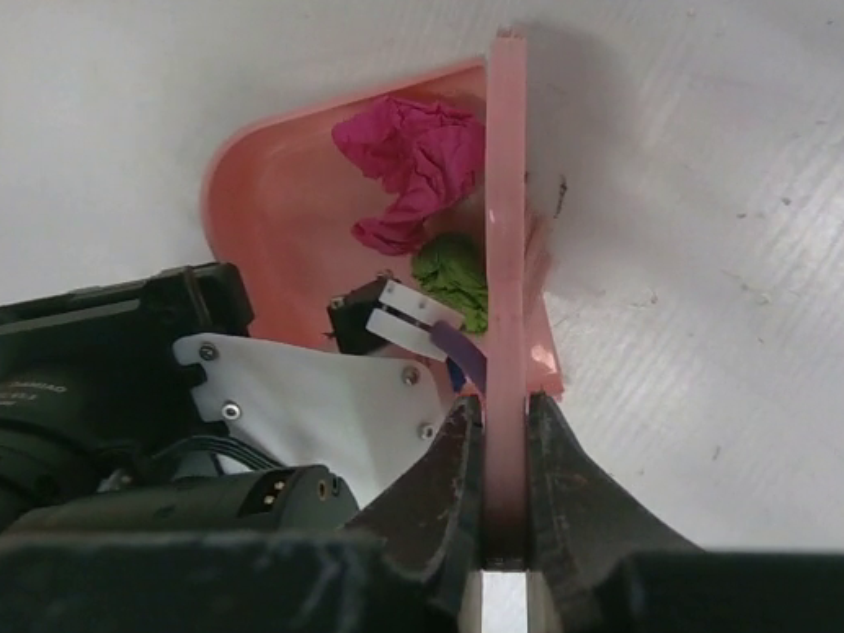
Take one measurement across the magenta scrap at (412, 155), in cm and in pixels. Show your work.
Physical size ≈ 5.1 cm
Endpoints: (399, 97), (427, 221)
Size in the image = √((427 - 399)² + (221 - 97)²) = 127 px
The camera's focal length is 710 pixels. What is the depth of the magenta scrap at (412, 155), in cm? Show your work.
Distance from the camera = focal length × physical size / size in the image = 710 × 5.1 / 127 = 28.5 cm
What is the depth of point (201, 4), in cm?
30.4
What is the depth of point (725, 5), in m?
0.246
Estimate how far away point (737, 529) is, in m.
0.310
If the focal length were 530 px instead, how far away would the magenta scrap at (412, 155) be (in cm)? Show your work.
Distance from the camera = focal length × physical size / size in the image = 530 × 5.1 / 127 = 21.3 cm
